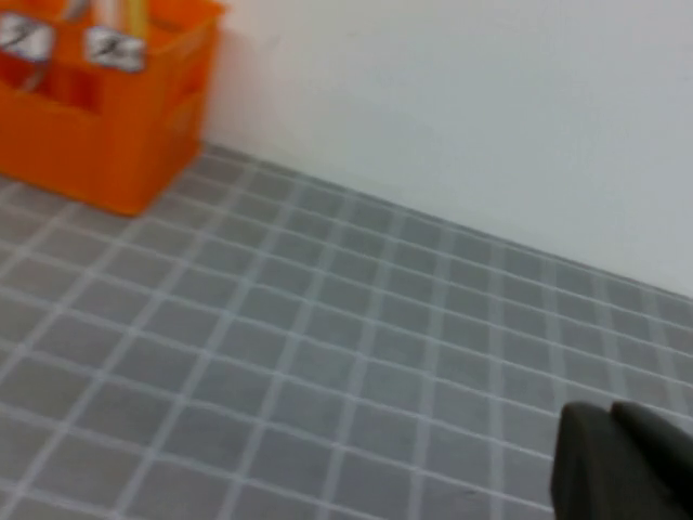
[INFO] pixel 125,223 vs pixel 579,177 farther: pixel 579,177
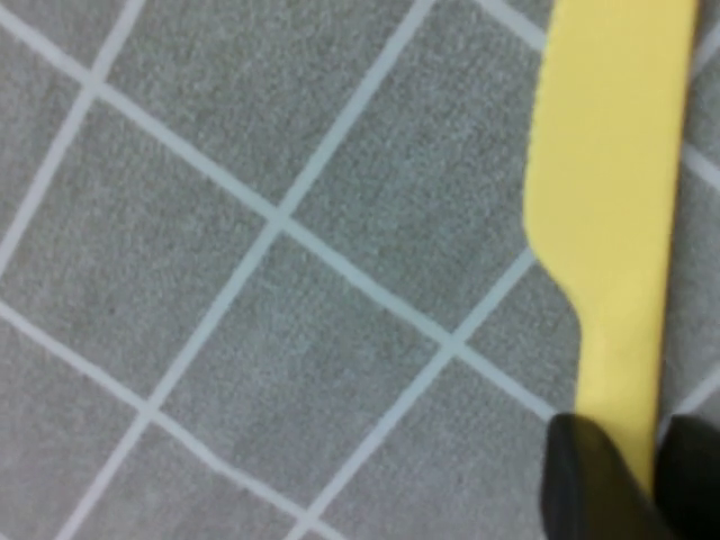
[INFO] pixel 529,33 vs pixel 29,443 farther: pixel 29,443
